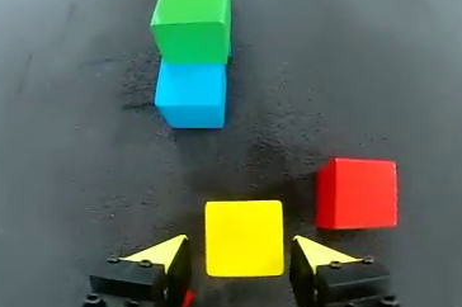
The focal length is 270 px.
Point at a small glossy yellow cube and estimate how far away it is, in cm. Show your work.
Pixel: (244, 237)
Edge pixels: (204, 239), (283, 239)
Apparent span = 283 - 204 = 79 px
Actual span ≈ 3.1 cm
Distance = focal length · actual span / apparent span = 270 · 3.1 / 79 = 10.6 cm
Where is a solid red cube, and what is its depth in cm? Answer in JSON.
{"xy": [357, 194], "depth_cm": 10.7}
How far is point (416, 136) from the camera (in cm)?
14.2
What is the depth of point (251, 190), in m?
0.135
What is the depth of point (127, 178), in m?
0.137
